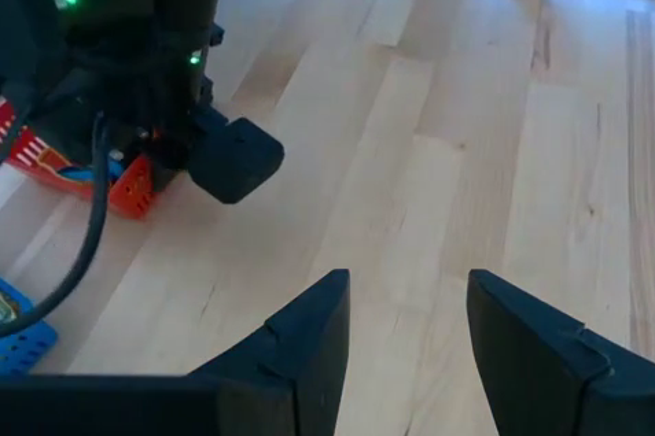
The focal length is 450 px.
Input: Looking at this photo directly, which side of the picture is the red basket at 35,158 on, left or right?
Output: Left
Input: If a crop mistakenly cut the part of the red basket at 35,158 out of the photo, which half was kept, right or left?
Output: Right
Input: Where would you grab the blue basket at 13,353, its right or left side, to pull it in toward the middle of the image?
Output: Right
